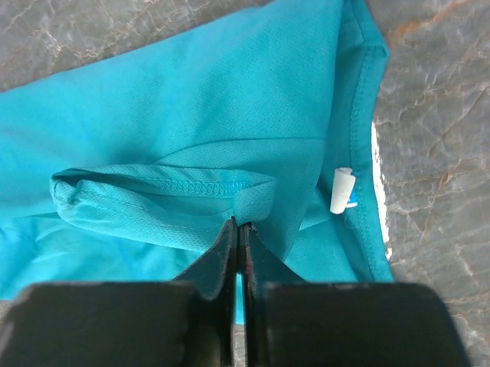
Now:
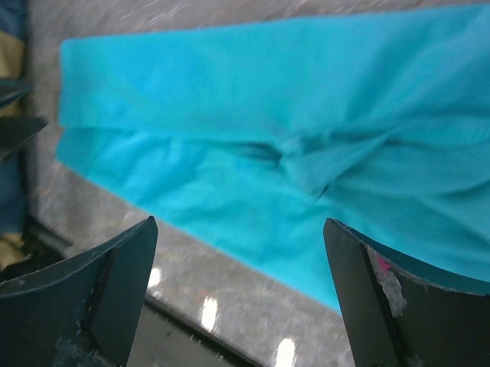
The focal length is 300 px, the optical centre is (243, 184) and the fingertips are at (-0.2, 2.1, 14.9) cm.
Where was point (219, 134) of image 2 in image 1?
[33, 206]
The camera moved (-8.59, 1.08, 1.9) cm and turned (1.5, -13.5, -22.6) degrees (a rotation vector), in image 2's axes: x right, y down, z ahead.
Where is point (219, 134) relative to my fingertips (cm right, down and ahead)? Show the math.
Same point in image 1: (33, 206)
Lens distortion: small
With the camera's turn undone = (33, 206) rotated by (-1.5, 13.5, 22.6) degrees = (129, 151)
Shift in x = 129 - 219 = -90 px
Pixels from centre = 129 - 243 = -114 px
Depth = (focal length * move right - pixels from centre * move ahead) / shift = (300 * (-8.59) - (-114) * 1.9) / (-90) = (-2577 - (-216.6)) / (-90) = -2360.4 / (-90) = 26.2 cm
Right of the camera = (x - centre x) * depth / focal length = (219 - 243) * 26.2 / 300 = -2.1 cm
Down from the camera = (y - centre y) * depth / focal length = (134 - 184) * 26.2 / 300 = -4.4 cm
Offset = (right, down, depth) - fingertips = (-2.1, -4.4, 26.2) - (-0.2, 2.1, 14.9) = (-1.9, -6.5, 11.3) cm
Is that point where the fingertips would close? no
